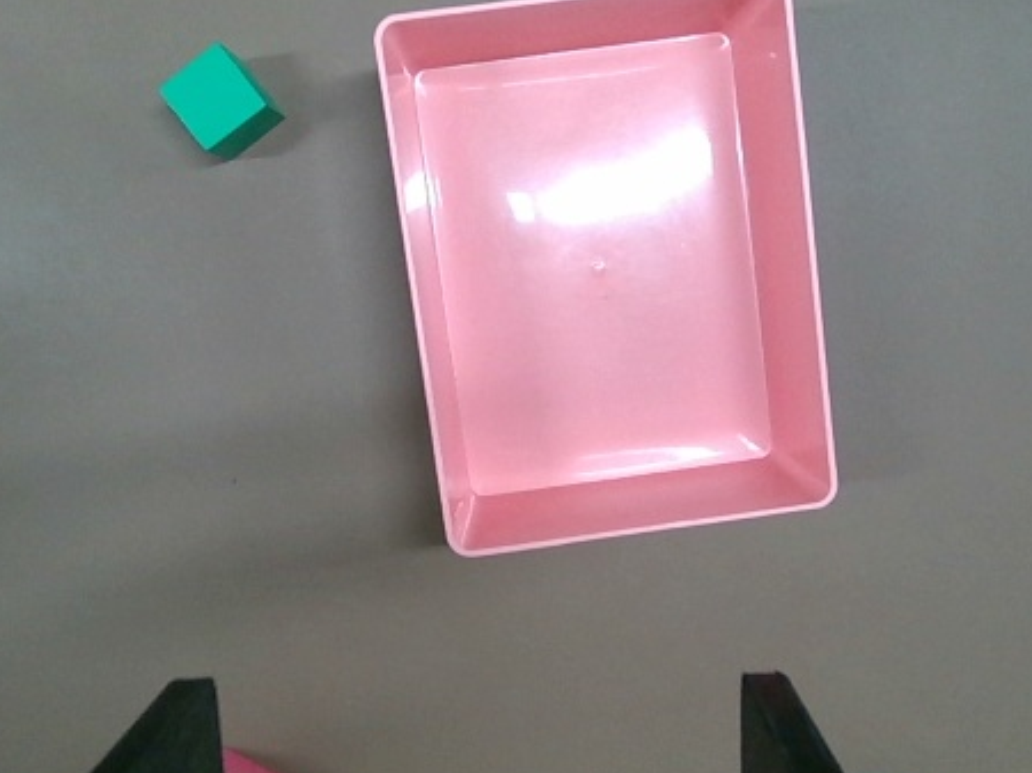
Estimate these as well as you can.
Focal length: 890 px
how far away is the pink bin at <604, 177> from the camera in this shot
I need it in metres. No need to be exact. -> Close to 0.61 metres.
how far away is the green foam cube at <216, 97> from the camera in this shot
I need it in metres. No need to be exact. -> Close to 0.55 metres.
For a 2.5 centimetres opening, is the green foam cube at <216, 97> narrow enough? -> No.
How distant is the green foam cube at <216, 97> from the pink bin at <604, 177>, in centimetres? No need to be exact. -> My estimate is 26 centimetres.
